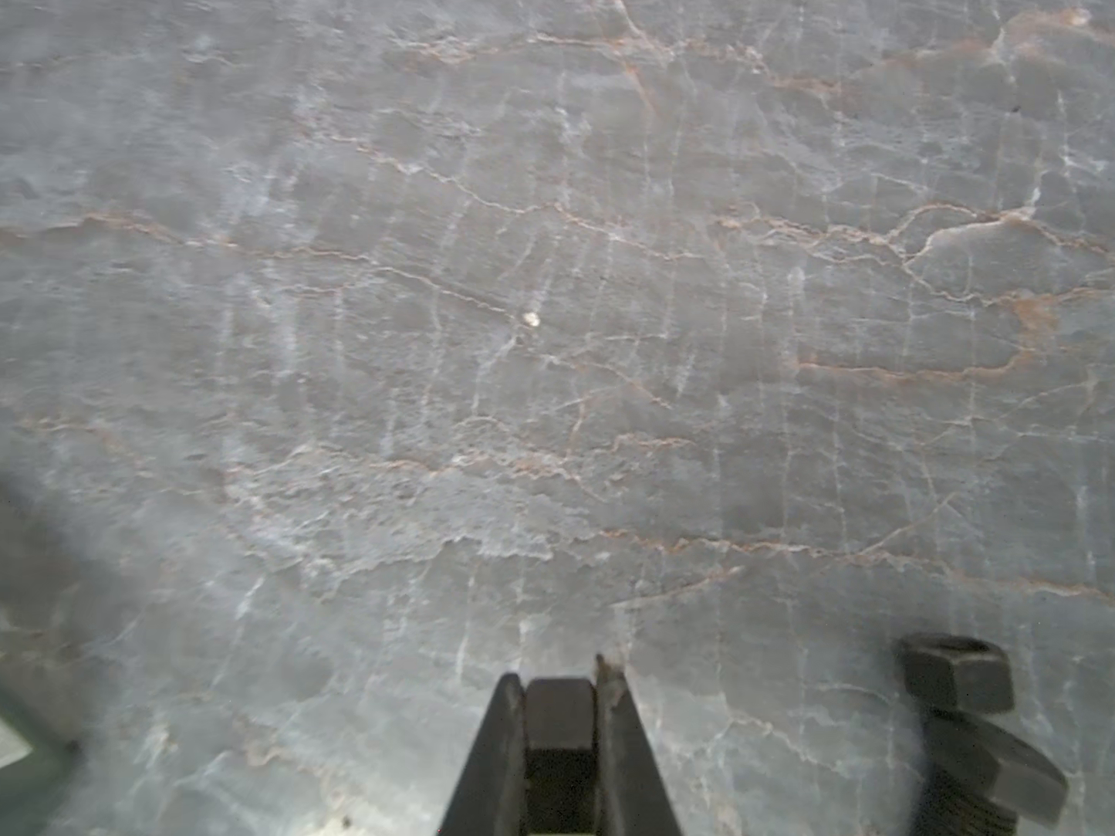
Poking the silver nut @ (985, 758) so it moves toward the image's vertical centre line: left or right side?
right
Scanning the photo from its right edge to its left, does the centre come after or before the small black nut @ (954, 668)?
after
